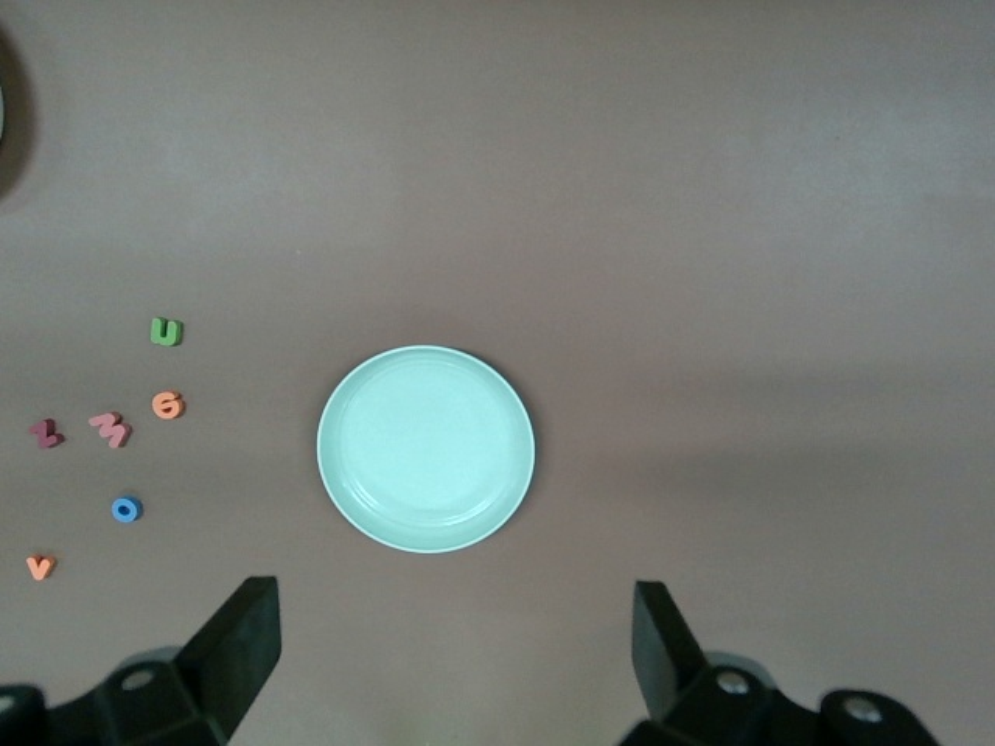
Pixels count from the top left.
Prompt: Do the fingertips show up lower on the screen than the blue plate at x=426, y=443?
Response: Yes

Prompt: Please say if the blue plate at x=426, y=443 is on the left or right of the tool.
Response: Left

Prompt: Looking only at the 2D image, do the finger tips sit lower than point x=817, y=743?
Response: No

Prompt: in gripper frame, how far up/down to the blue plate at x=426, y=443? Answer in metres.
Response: Down: 0.052m

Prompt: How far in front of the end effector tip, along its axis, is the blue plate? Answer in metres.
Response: Roughly 0.403m

